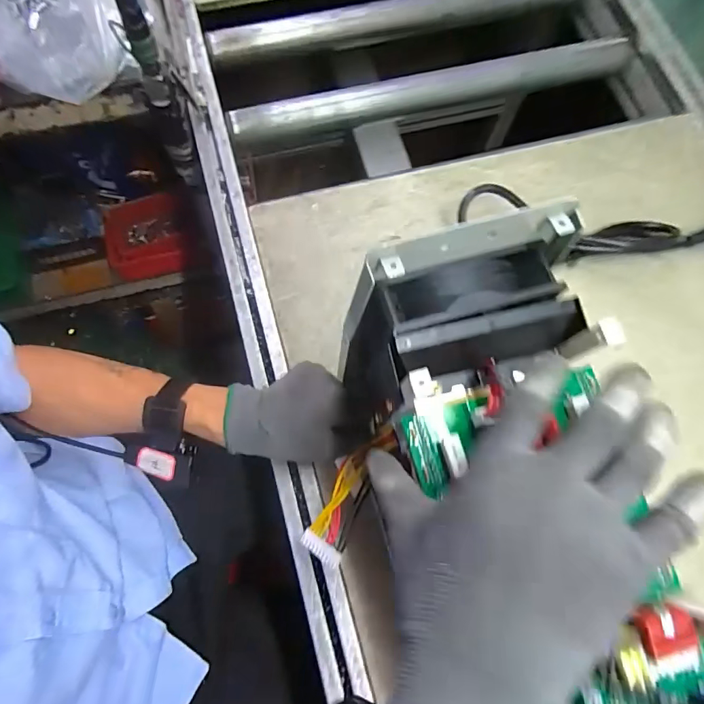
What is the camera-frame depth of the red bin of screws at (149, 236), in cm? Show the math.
Edges: (136, 199), (151, 278)
Real span across the view ≈ 16.6 cm
Apparent span = sqrt((151 - 136)^2 + (278 - 199)^2) = 80 px
Focal length ≈ 450 px
Depth = focal length * real span / apparent span = 450 * 16.6 / 80 = 93.4 cm
